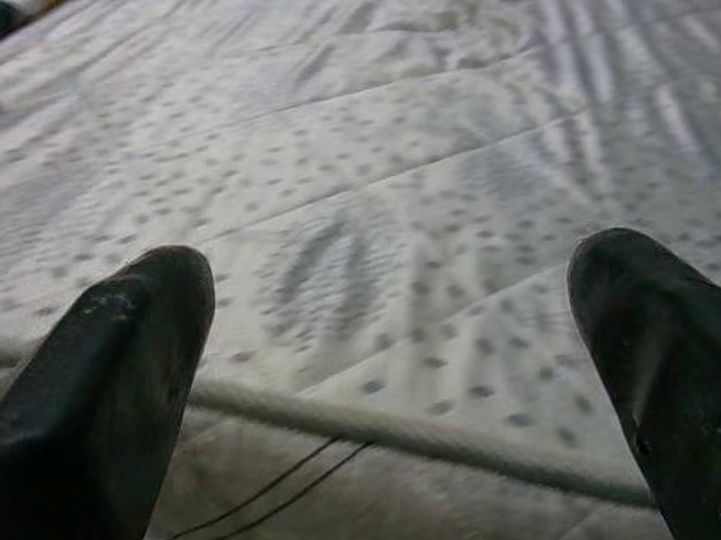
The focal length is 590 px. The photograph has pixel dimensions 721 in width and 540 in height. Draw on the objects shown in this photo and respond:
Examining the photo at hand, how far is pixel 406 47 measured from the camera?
47.8 centimetres

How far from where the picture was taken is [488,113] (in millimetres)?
398

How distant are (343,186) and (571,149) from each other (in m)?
0.15

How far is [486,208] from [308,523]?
0.601 feet

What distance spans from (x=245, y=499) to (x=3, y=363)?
0.11 m

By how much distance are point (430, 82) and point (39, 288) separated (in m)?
0.30

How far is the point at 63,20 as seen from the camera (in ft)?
1.61

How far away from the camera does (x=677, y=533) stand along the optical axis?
2.95 inches

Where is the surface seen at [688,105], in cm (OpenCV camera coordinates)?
(24.4, -12.3, 42.5)

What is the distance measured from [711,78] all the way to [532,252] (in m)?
0.30

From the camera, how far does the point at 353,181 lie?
33.1cm

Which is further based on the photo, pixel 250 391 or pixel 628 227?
pixel 628 227

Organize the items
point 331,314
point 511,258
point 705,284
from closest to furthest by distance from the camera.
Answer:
1. point 705,284
2. point 331,314
3. point 511,258

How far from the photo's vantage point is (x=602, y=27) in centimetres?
53.8

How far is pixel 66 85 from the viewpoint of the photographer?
1.339ft

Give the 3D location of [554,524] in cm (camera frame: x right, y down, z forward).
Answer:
(6.7, 8.8, 20.6)

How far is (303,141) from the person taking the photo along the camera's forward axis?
1.183 ft

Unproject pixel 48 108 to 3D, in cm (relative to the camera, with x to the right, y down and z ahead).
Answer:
(-20.9, -10.8, 38.4)

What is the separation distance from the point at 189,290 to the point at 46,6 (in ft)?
1.76

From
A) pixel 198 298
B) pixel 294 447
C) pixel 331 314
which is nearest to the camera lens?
pixel 198 298

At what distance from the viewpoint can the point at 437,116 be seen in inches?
15.40

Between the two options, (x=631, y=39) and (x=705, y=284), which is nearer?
(x=705, y=284)

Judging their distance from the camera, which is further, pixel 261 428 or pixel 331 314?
pixel 331 314
